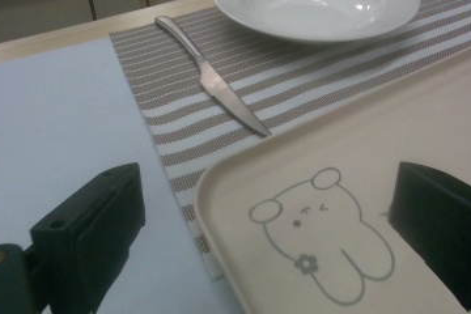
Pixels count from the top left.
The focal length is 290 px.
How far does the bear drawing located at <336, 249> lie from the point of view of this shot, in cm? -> Roughly 15.8 cm.
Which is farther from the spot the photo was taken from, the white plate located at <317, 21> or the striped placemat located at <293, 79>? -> The white plate is further.
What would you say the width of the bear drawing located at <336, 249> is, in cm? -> Approximately 7.2 cm.
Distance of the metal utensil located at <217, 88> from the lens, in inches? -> 9.8 in from the camera.
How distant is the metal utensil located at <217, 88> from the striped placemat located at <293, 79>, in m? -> approx 0.069 m
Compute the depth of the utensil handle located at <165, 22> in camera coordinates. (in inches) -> Its depth is about 12.8 in.
